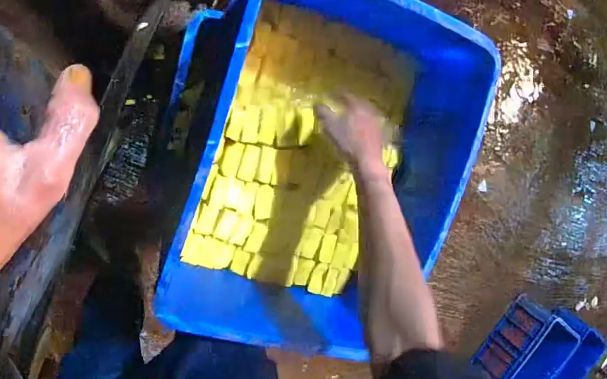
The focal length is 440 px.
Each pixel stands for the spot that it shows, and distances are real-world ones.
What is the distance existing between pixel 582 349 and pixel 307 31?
1923 millimetres

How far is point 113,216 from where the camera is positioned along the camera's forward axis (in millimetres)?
1126

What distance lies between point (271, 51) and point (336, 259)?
35.4 cm

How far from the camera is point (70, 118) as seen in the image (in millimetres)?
157

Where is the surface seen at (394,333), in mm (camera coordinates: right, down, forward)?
(94, 142, 411)

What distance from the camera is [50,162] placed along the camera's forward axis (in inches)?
5.88

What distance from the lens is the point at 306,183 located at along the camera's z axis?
0.684 metres

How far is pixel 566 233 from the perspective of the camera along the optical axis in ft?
5.687

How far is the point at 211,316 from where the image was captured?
0.560 metres

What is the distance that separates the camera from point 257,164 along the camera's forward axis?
0.654m

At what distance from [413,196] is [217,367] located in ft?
1.277

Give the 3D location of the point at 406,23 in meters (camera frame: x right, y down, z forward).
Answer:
(0.170, -0.251, 0.634)

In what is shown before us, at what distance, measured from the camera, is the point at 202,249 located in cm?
66.0

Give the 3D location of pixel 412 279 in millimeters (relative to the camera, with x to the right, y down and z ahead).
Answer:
(114, 93, 433)

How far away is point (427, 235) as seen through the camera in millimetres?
638
